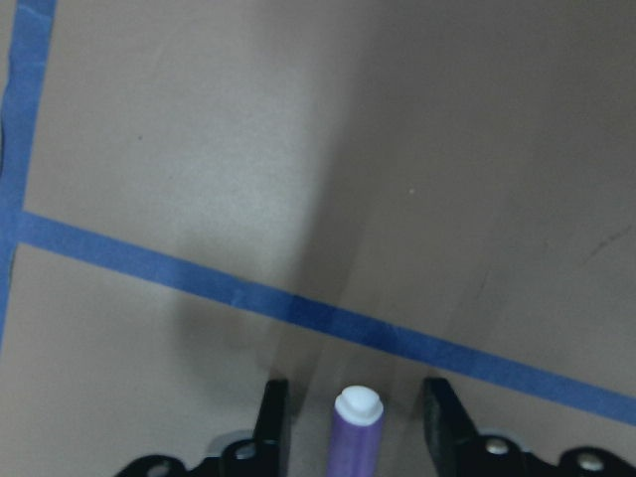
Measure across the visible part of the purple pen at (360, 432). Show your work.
True size: about 1.5 cm
Edges: (332, 429), (380, 435)
Apparent size = sqrt((380 - 332)^2 + (435 - 429)^2) = 48 px
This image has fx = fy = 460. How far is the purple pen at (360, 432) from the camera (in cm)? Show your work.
Distance from the camera = focal length * true size / apparent size = 460 * 1.5 / 48 = 14.4 cm
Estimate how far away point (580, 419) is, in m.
0.156
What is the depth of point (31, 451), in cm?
15.8
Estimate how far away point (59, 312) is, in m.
0.144
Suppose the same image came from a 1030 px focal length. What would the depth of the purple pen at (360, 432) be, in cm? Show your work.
Distance from the camera = focal length * true size / apparent size = 1030 * 1.5 / 48 = 32.2 cm
